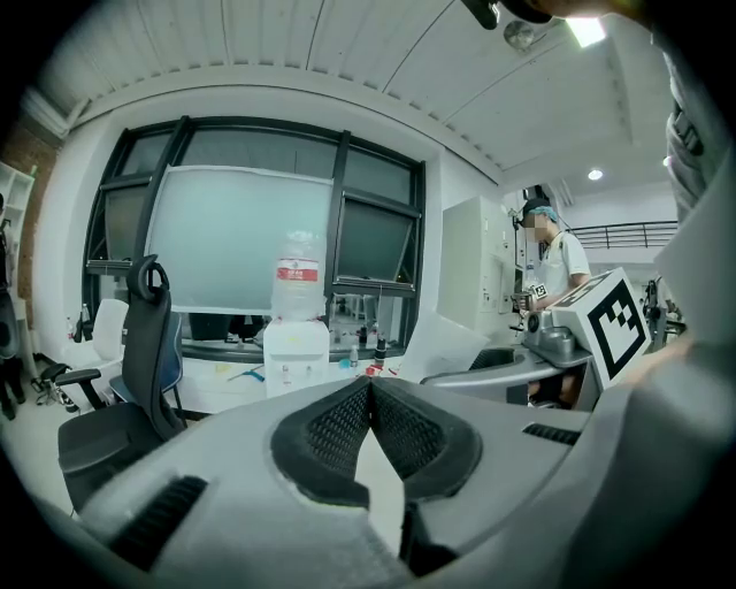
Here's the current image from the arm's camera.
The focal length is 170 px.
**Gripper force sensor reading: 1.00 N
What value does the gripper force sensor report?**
1.00 N

**Depth of the dispenser near x=297, y=358 from the viewer (meters)? Digits only.**
0.75

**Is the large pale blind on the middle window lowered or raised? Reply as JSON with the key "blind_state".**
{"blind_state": "lowered"}

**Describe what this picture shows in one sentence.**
A fisheye view past a grey gripper shows an indoor workspace with dark-framed windows, office chairs, a water dispenser and a person in a white top standing on the right.

**Between the dispenser near x=297, y=358 and point x=311, y=284, what's the distance (meters)? Digits only.**
0.36

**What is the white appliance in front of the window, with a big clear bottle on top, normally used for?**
Dispensing drinking water

